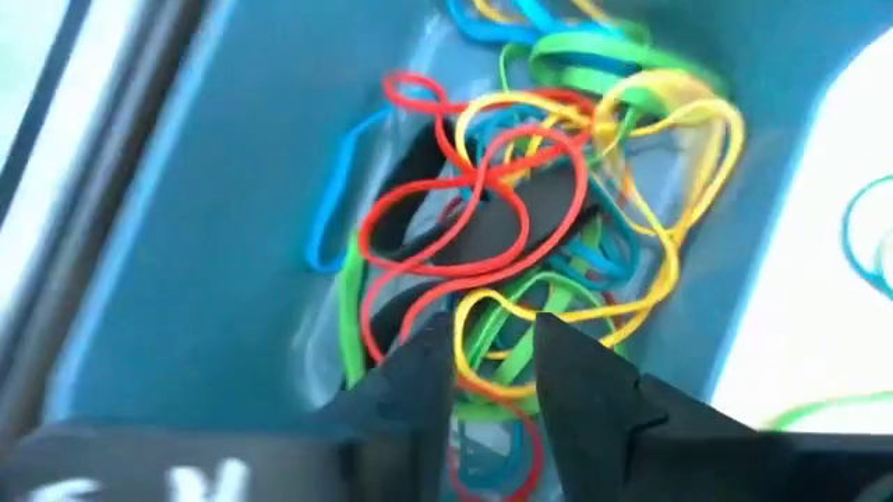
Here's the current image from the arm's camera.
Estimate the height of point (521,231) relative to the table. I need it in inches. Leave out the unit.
1.0
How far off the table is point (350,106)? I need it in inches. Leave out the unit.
0.7
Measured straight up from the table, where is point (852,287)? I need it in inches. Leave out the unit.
0.0
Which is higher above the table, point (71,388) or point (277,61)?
point (71,388)
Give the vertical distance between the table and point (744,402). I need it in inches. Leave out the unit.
0.0
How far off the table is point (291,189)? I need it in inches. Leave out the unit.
1.1
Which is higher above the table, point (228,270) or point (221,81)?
point (221,81)
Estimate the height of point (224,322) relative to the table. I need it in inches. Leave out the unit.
1.4
